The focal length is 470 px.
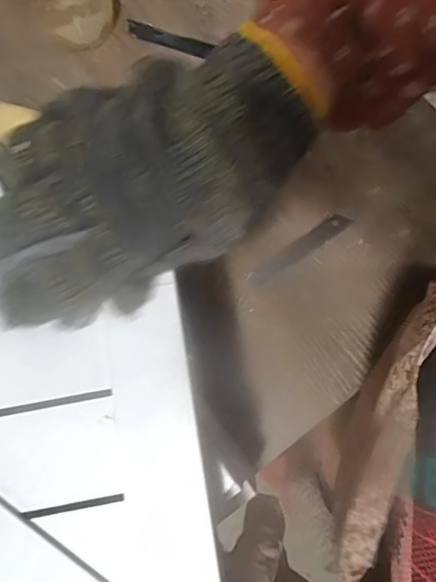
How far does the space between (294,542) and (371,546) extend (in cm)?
46.3

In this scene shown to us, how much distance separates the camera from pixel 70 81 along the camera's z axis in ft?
1.47

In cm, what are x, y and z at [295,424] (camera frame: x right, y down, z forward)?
(6.3, 10.4, 36.8)

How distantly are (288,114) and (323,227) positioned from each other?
0.22m

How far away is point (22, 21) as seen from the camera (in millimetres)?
468

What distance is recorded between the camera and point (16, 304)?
0.696 ft

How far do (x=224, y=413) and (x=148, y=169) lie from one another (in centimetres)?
24.2

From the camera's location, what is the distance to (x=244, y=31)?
0.20m

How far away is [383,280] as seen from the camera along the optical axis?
1.255ft

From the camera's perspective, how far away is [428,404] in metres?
0.22

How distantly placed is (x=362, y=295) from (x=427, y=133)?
0.522 feet

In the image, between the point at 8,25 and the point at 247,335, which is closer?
the point at 247,335

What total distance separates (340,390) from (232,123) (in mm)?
250

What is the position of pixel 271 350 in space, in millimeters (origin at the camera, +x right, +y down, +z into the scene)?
(46, 48, 380)

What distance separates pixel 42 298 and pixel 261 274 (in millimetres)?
212

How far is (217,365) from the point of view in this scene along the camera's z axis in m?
0.38

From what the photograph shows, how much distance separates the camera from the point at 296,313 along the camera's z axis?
384mm

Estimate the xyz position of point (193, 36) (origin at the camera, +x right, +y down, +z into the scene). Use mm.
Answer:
(-20, -241, 449)

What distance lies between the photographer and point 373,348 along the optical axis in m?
0.37
